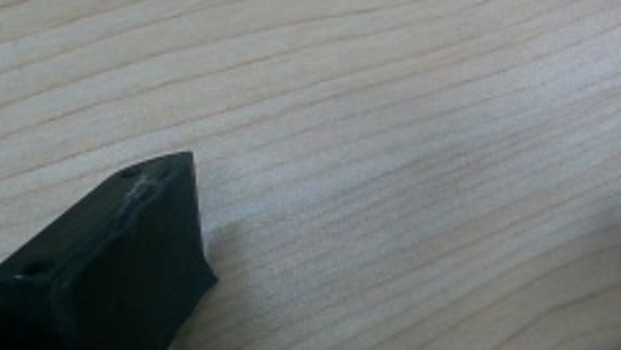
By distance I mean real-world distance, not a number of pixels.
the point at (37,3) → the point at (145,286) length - 8.9 cm
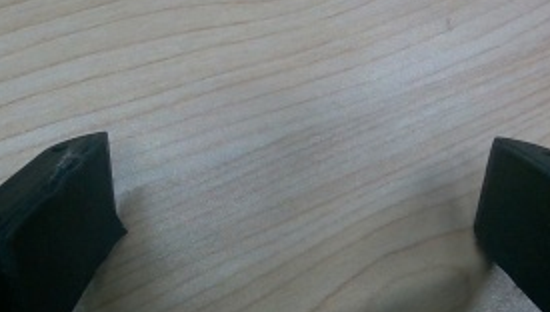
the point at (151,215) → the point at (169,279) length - 1.5 cm
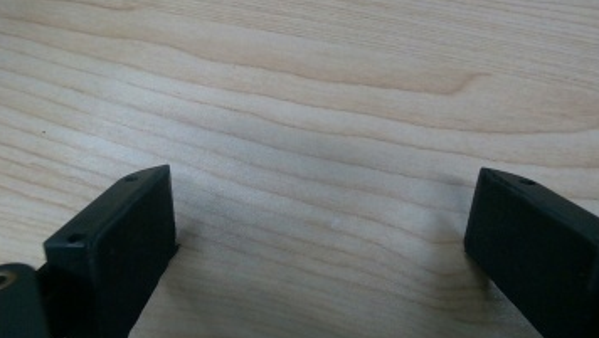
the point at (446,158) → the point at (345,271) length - 4.9 cm
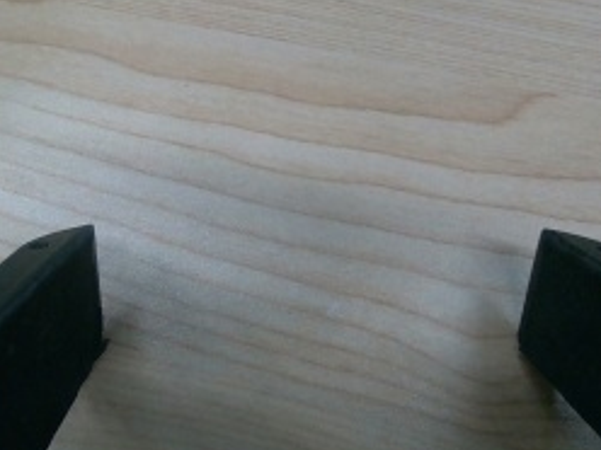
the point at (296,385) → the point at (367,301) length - 2.2 cm
